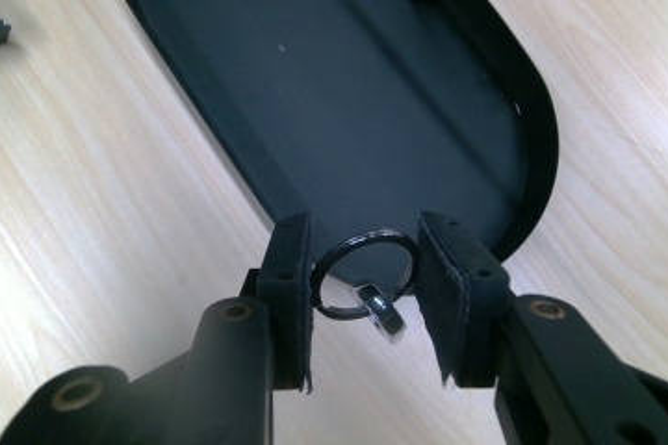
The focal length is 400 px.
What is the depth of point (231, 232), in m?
0.223
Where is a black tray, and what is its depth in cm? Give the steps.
Position in the image: (372, 102)
Edge pixels: (214, 129), (555, 129)
Size in the image = 555 - 214 = 341 px
True size ≈ 18.2 cm
Distance from the camera = focal length * true size / size in the image = 400 * 18.2 / 341 = 21.3 cm
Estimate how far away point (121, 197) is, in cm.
22.4
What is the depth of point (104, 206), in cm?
22.3
